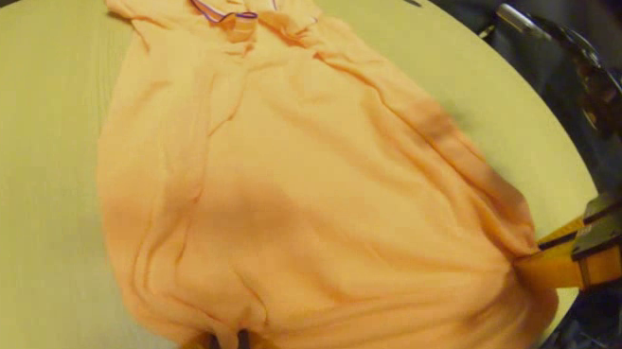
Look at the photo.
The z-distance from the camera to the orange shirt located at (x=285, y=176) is 187mm.
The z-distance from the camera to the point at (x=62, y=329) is 97mm.
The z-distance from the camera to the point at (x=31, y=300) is 98mm.
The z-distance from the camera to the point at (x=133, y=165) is 159mm.
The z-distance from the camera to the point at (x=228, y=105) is 202mm.
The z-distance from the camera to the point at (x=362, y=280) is 165mm.
